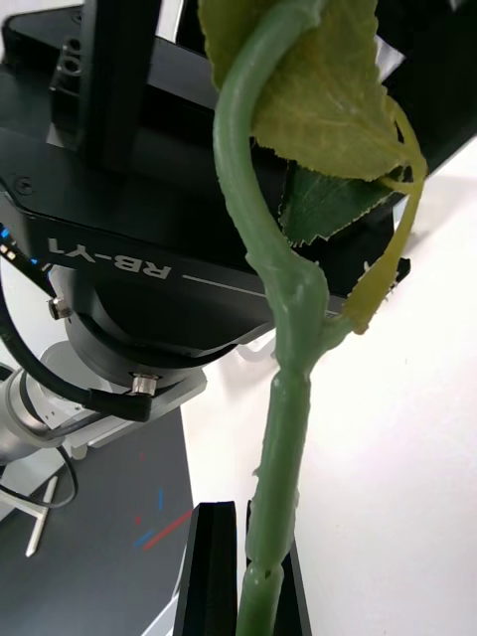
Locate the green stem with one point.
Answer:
(282, 437)

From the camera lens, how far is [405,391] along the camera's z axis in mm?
432

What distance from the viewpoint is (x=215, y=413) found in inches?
26.02

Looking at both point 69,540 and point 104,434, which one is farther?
point 69,540

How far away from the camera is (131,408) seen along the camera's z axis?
16.4 cm

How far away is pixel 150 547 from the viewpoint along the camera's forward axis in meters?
1.677

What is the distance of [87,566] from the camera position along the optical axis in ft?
6.182

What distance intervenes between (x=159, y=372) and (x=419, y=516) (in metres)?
0.300

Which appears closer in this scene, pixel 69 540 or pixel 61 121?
pixel 61 121

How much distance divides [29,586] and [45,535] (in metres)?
0.297

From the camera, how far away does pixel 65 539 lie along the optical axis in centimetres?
220.4

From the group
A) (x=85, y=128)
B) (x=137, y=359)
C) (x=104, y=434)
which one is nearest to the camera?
(x=85, y=128)

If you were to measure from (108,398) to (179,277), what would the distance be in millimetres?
84

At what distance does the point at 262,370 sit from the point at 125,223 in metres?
0.578

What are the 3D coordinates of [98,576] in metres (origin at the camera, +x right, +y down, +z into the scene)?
(-0.618, 1.185, 1.776)

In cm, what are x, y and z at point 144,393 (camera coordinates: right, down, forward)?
(-3.9, 3.2, 17.0)

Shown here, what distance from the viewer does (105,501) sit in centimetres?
216.7

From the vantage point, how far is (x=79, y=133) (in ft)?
0.275
